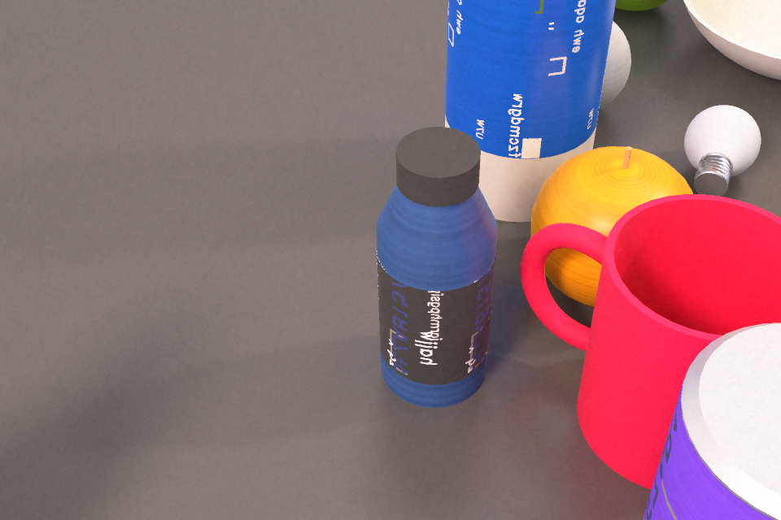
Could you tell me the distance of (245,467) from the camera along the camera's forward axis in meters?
0.390

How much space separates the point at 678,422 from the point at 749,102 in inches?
13.57

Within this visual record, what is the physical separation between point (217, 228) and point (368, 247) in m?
0.078

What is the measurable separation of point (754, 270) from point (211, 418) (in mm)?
225

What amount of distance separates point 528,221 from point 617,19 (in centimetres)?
21.4

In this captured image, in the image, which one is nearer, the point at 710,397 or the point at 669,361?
the point at 710,397

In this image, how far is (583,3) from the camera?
416 mm

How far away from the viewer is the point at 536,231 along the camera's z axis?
43.1 centimetres

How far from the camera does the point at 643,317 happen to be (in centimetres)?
32.9

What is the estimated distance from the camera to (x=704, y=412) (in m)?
0.269

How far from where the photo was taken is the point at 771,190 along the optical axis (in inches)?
20.09

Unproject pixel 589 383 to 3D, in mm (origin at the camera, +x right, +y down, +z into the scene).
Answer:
(77, 48, 382)

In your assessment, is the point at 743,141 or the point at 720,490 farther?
the point at 743,141

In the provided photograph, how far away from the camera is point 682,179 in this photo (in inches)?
16.67

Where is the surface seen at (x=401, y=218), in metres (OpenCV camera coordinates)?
(0.004, -0.015, 0.355)

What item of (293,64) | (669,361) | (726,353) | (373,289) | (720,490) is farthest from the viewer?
(293,64)

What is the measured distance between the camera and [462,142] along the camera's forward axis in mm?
351
